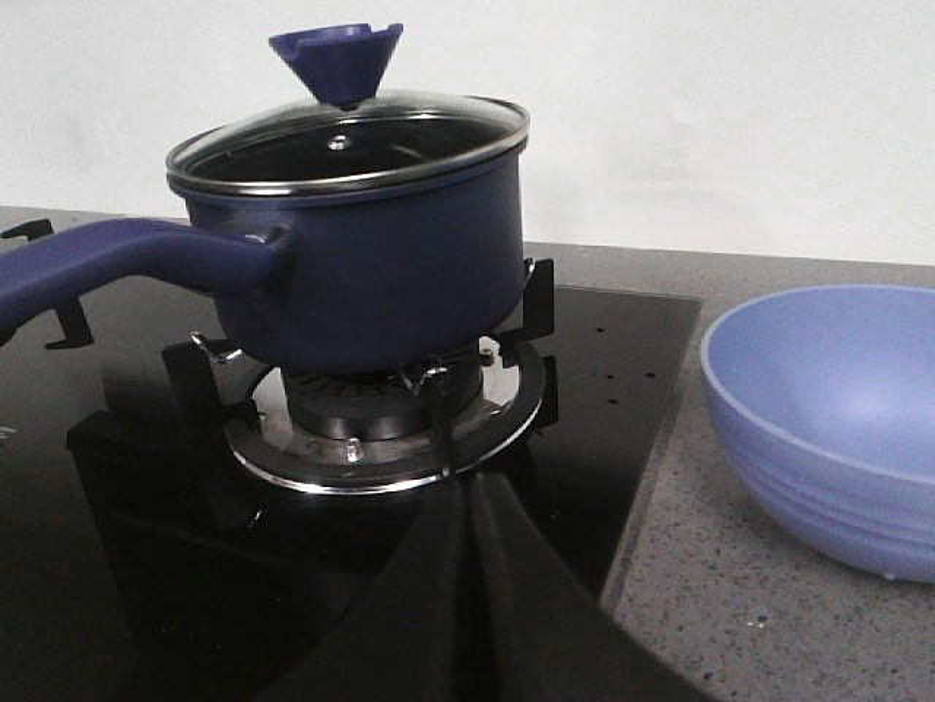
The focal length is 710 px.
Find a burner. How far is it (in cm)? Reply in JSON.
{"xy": [281, 446], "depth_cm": 35.8}
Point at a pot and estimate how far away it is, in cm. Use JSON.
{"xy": [352, 240], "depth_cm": 28.5}
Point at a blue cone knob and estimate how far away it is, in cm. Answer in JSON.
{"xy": [339, 62], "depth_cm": 31.3}
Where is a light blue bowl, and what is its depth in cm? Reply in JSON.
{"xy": [820, 373], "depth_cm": 33.4}
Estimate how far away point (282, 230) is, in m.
0.279
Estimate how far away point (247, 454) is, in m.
0.357
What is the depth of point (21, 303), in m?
0.188
